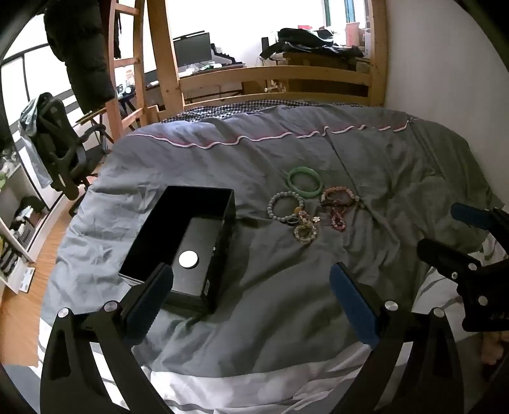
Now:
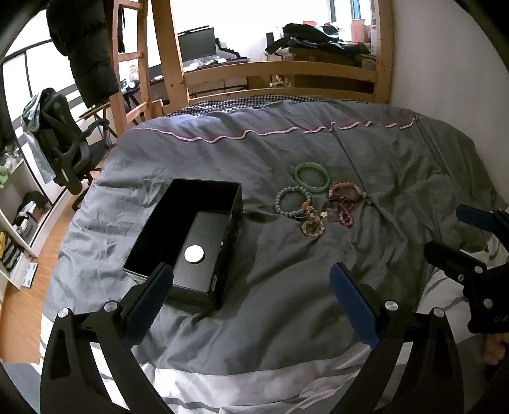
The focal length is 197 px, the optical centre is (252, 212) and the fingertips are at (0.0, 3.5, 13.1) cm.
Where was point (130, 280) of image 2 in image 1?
[126, 285]
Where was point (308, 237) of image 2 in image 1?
[300, 241]
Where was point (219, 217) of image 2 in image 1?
[212, 222]
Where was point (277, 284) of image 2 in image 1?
[270, 288]
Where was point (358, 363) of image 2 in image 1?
[353, 365]
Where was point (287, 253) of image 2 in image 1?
[279, 258]
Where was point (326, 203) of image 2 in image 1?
[318, 208]
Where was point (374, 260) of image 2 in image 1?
[367, 263]
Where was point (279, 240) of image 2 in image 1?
[272, 244]
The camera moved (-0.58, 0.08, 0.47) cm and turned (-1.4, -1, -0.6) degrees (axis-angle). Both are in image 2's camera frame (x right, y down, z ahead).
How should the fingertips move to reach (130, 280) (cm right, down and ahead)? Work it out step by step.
In image 1: (126, 285)
Lens distortion: too large to triangulate
Estimated depth ≈ 23.6 cm
Right of the camera ≈ -17.9 cm
Down from the camera ≈ 10.1 cm
Offset = (right, down, depth) - fingertips = (-17.9, 10.1, 23.6) - (0.0, 3.5, 13.1) = (-17.9, 6.6, 10.5) cm
If I closed now, would that point be between the fingertips? no
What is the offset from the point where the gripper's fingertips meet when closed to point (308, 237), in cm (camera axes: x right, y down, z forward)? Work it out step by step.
In image 1: (300, 241)
Lens distortion: small
With the camera's turn undone = (300, 241) rotated by (1.4, 1, 0.6) degrees = (303, 237)
Shift in x = 303 - 308 = -5 px, too small to triangulate
Estimated depth ≈ 28.6 cm
Right of the camera ≈ 8.4 cm
Down from the camera ≈ 3.8 cm
Offset = (right, down, depth) - fingertips = (8.4, 3.8, 28.6) - (0.0, 3.5, 13.1) = (8.4, 0.3, 15.5) cm
If I closed now, would that point be between the fingertips? no
